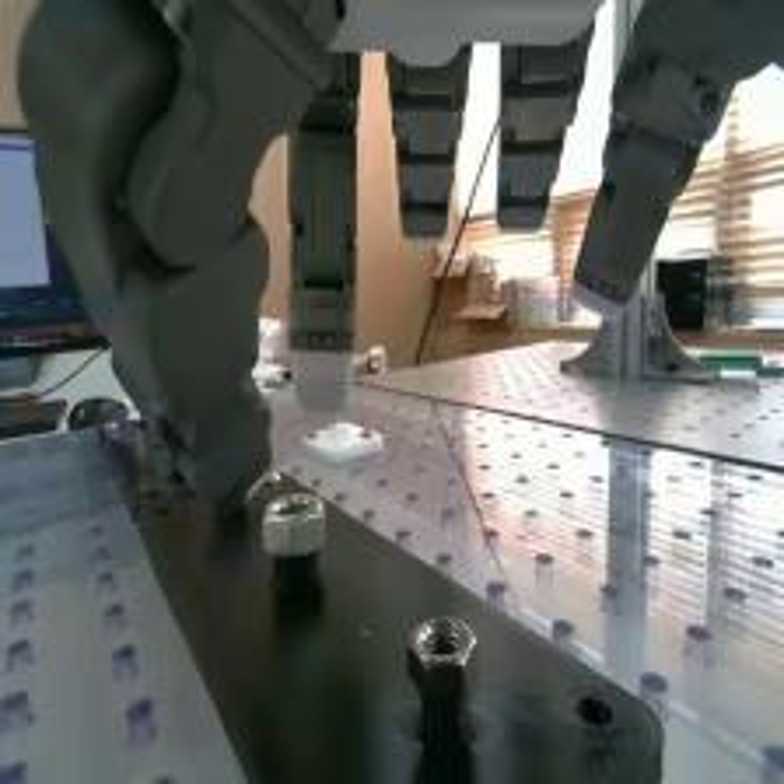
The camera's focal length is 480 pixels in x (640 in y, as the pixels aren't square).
If the arm must grab whichever item is horizontally nearer the left edge of the image, which does it take, the larger nut seen at (442,652) or the smaller nut seen at (295,526)? the smaller nut
If the larger nut seen at (442,652) were turned to face toward the smaller nut seen at (295,526), which way would it face in the image, right or left? left
